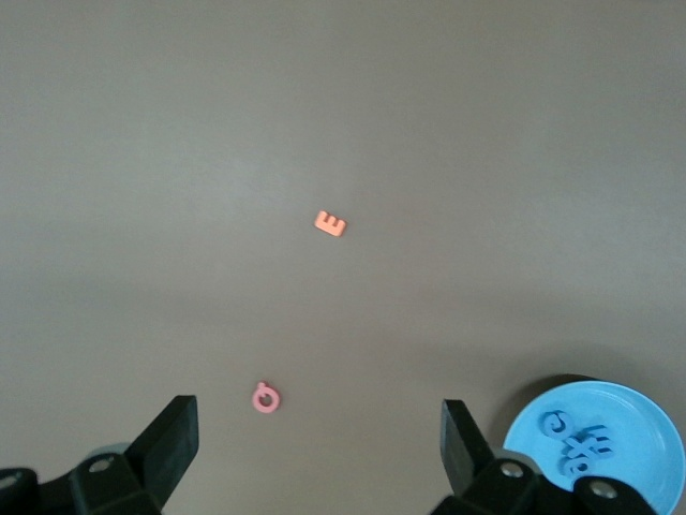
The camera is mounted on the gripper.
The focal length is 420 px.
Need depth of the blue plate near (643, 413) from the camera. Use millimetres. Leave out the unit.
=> 467
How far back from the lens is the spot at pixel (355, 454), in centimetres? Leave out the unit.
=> 51.4
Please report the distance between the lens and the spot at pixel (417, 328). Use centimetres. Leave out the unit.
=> 49.7
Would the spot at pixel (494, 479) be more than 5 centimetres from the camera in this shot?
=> Yes
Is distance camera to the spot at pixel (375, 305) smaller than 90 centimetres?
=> Yes
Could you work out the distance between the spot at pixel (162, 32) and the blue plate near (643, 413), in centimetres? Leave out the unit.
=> 72.0
